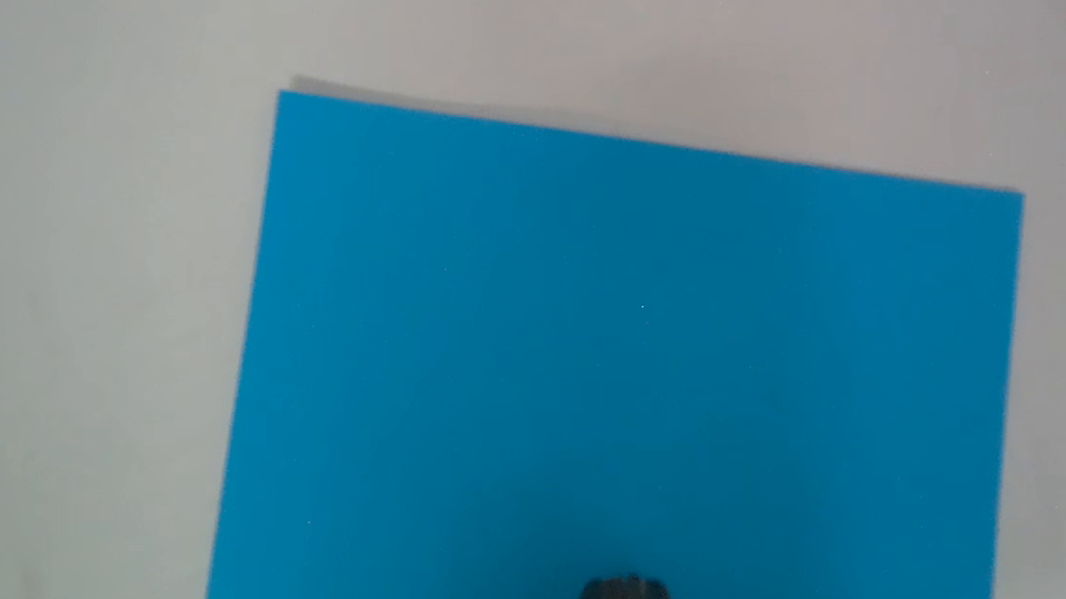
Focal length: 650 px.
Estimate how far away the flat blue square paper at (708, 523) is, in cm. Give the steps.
Actual size ≈ 11.8 cm
Endpoints: (228, 458), (994, 563)
Apparent size = √((994 − 228)² + (563 − 458)²) = 773 px
Distance from the camera = focal length × actual size ÷ apparent size = 650 × 11.8 ÷ 773 = 9.9 cm
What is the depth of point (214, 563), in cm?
9.6
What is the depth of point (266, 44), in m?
0.101
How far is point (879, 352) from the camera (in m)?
0.102
